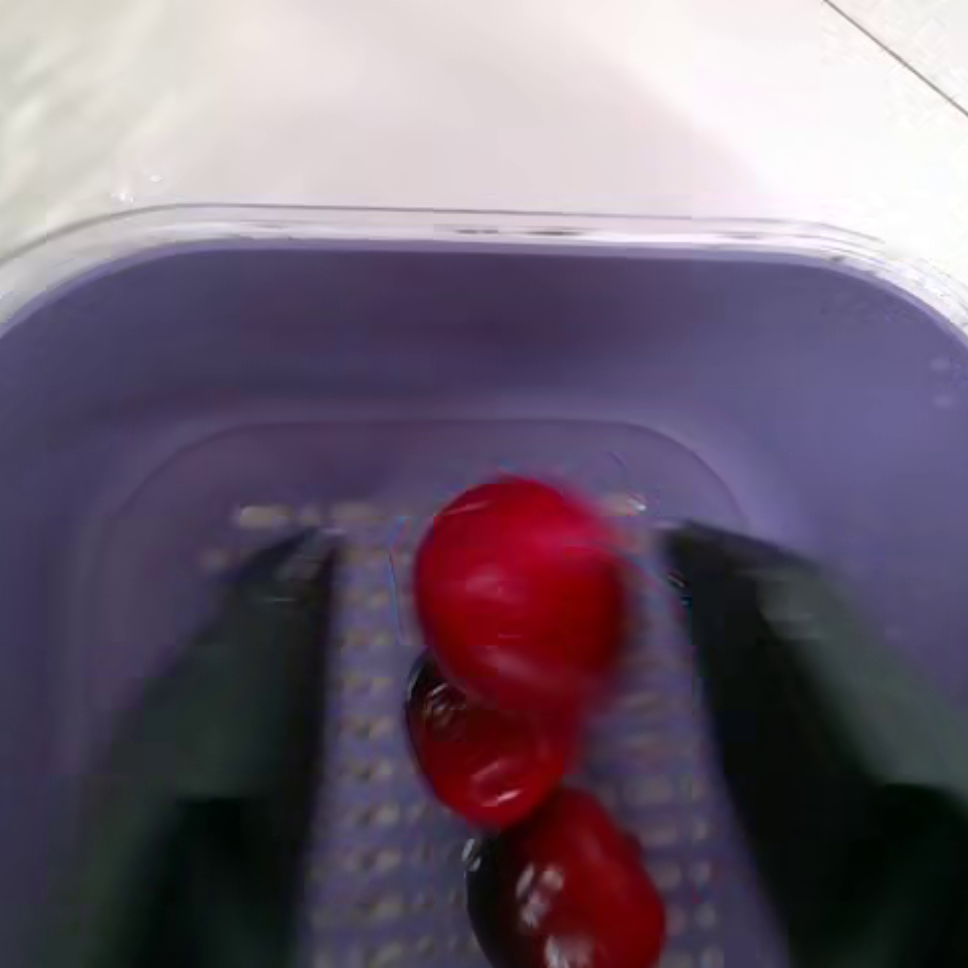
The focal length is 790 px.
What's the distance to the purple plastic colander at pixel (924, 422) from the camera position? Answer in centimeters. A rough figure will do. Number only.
12
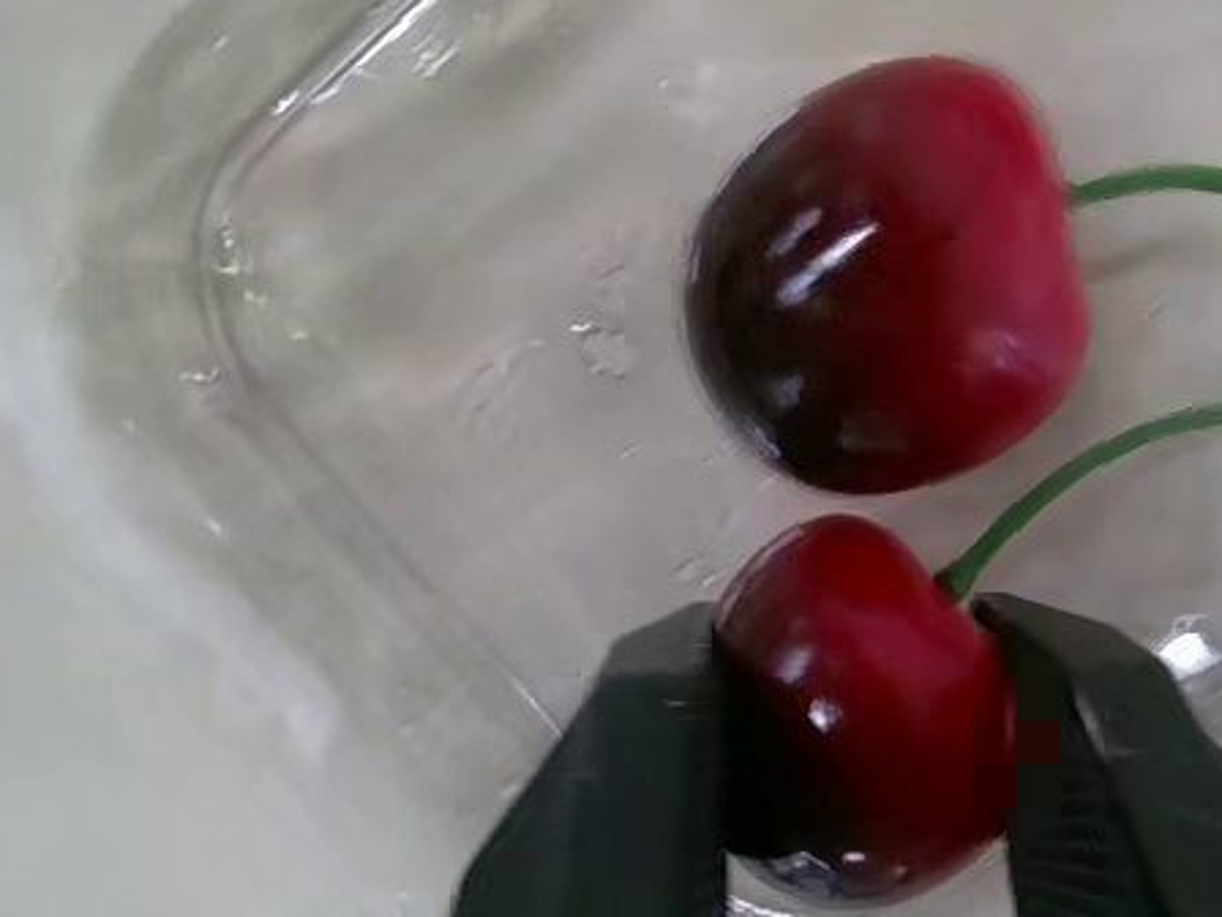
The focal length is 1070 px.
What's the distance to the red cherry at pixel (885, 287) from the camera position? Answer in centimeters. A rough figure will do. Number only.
8
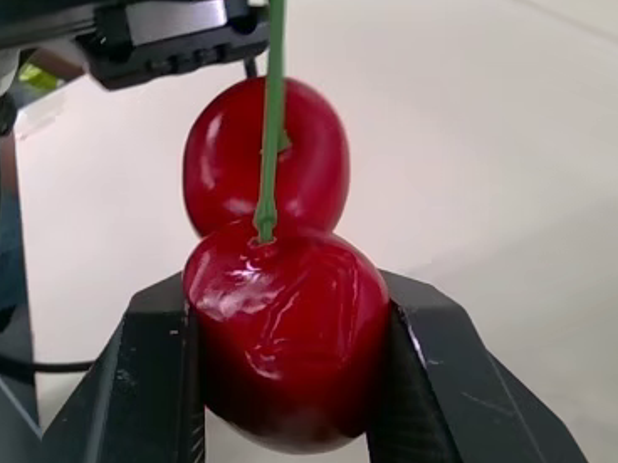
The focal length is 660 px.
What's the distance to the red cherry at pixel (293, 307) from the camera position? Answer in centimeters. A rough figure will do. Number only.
8
